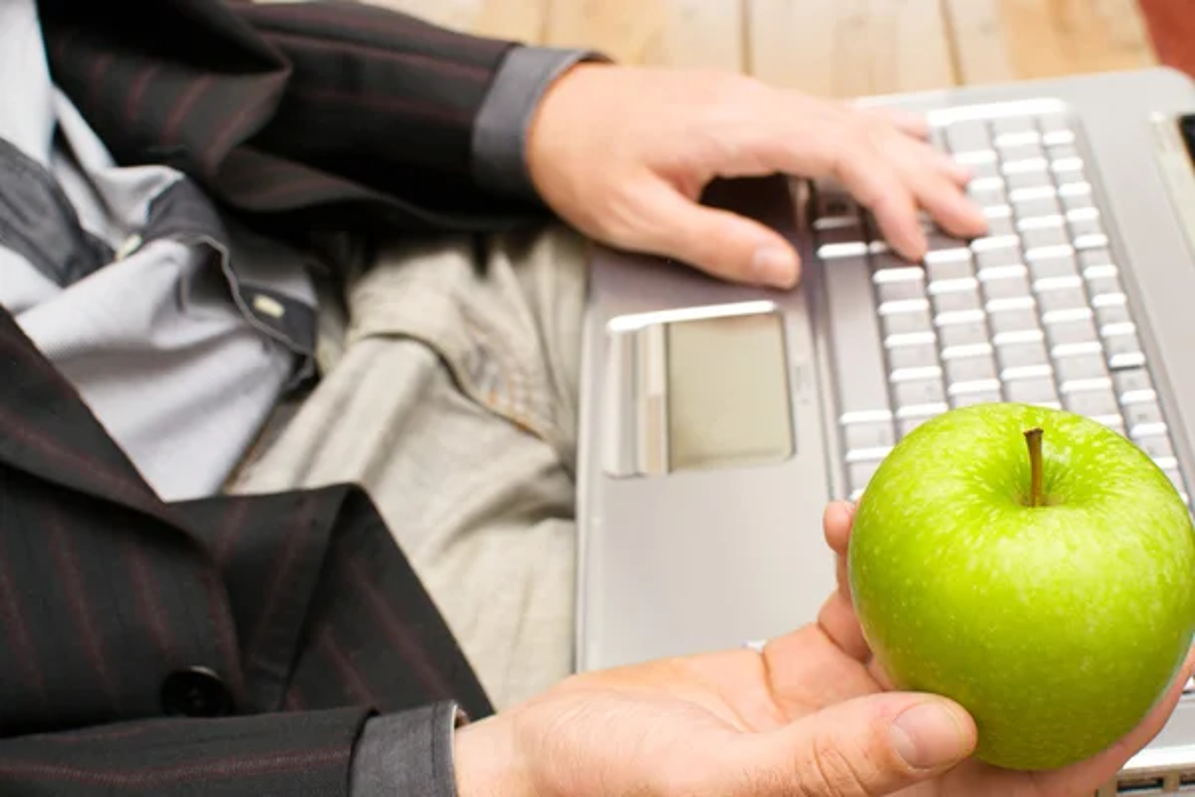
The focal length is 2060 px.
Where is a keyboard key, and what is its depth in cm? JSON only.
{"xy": [857, 341], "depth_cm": 83.2}
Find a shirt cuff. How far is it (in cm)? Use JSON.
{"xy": [516, 116], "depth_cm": 94.4}
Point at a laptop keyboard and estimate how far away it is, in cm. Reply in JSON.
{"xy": [988, 299], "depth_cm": 83.2}
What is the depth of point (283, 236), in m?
0.94
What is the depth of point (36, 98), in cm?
88.2
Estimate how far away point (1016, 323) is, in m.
0.82
